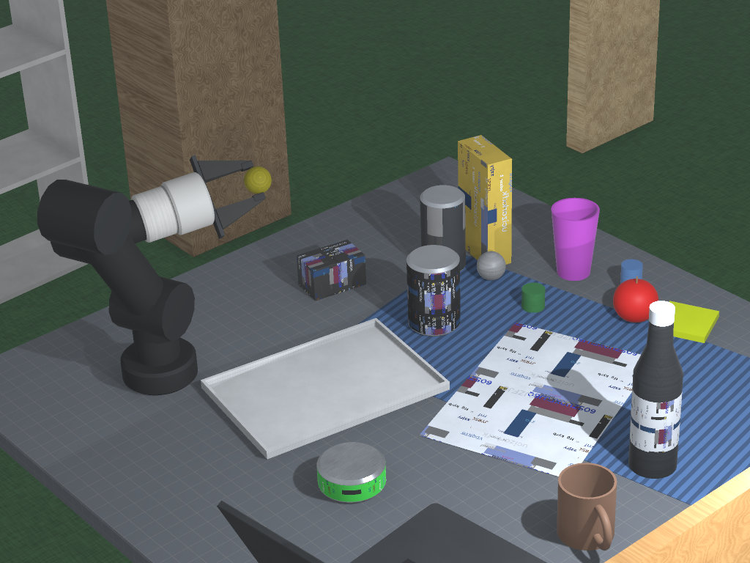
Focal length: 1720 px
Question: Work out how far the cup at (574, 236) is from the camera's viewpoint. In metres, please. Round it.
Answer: 2.5 metres.

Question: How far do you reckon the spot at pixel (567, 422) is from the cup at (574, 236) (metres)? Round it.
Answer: 0.4 metres.

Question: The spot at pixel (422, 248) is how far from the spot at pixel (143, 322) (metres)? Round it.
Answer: 0.4 metres.

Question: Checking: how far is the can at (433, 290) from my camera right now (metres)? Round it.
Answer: 2.4 metres.

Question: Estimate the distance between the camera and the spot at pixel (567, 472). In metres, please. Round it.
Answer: 2.0 metres.

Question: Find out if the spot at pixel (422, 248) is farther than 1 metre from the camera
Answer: Yes.

